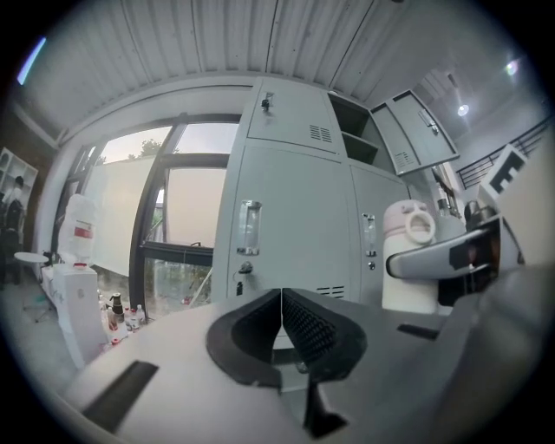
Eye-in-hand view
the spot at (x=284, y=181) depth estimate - 11.1 in
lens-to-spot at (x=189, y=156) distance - 39.1 in
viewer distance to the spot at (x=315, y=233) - 10.5 in
